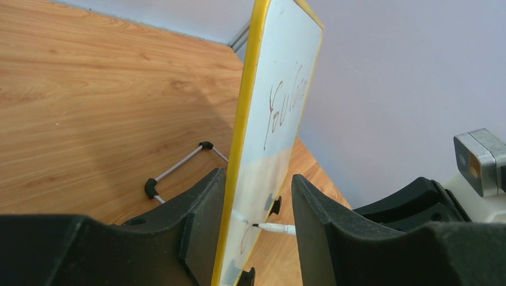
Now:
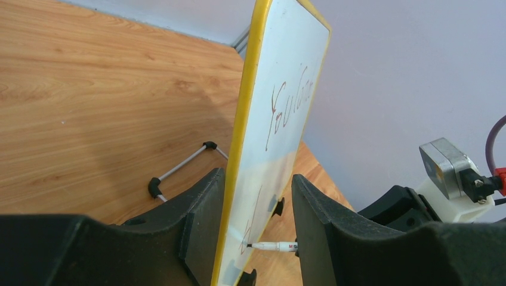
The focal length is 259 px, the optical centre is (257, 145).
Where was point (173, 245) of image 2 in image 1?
on the gripper
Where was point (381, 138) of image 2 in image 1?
[378, 136]
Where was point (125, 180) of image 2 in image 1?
[120, 181]
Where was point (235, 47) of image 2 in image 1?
[232, 47]
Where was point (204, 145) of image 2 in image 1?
[200, 145]
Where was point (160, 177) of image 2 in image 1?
[157, 177]
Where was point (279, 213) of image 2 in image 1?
[276, 212]
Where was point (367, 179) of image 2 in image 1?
[364, 177]
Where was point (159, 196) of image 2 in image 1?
[155, 197]
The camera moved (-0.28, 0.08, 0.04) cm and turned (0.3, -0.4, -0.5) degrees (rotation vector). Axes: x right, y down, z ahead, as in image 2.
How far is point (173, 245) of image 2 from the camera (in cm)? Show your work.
Match in image 1: it moves with the camera, so can't triangulate
Depth: about 6.4 cm
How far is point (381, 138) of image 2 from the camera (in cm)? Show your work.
Match in image 1: (378, 136)
Lens distortion: small
Corrected for the turn = (378, 136) rotated by (-0.3, 0.4, 0.5) degrees = (380, 138)
Shift in x = 380 - 381 = -1 px, too small to triangulate
Depth: about 74.4 cm
